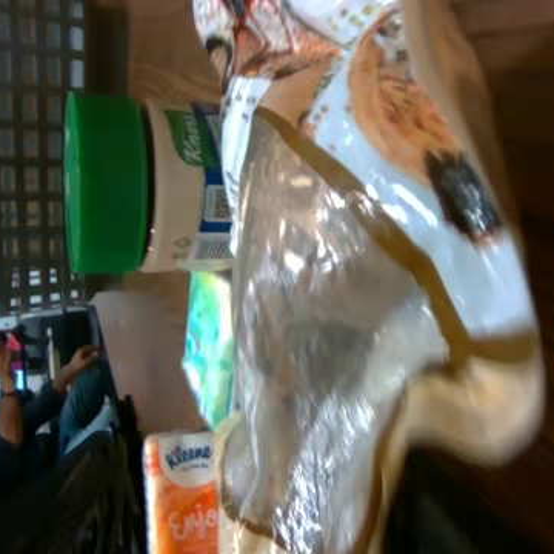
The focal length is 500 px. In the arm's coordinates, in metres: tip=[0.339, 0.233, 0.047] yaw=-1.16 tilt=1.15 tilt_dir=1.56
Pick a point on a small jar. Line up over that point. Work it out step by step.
Small jar: at (150, 220)
Where the gripper would land: (472, 414)
Error right in the picture ≈ -0.091 m
Error up in the picture ≈ 0.049 m
Picture right, in the arm's axes = (cos(yaw), sin(yaw)) = (cos(-1.16), sin(-1.16)) = (0.399, -0.917)
Picture up, in the arm's axes = (-sin(yaw), cos(yaw)) = (0.917, 0.399)
Move = error right * picture right + error up * picture up = -0.091 * (0.399, -0.917) + 0.049 * (0.917, 0.399) = (0.009, 0.103) m
New position = tip + move = (0.339, 0.233) + (0.009, 0.103) = (0.348, 0.336) m
Distance to move = sqrt(0.009^2 + 0.103^2) = 0.103 m
Lined up already (within 0.02 m)? 0.103 >= 0.02, so no
